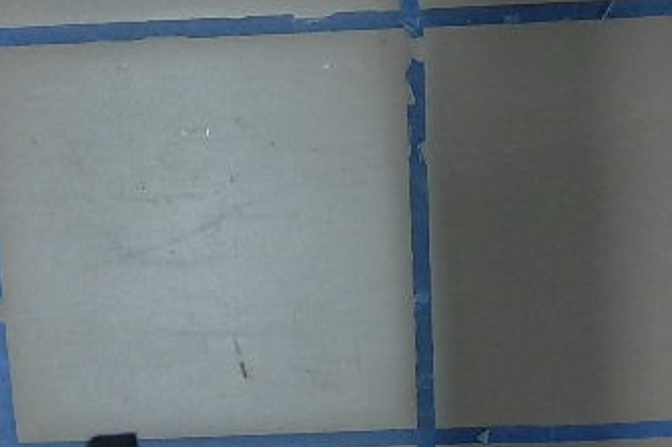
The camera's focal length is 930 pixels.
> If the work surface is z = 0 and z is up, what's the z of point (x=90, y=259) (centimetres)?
about 0.0 cm
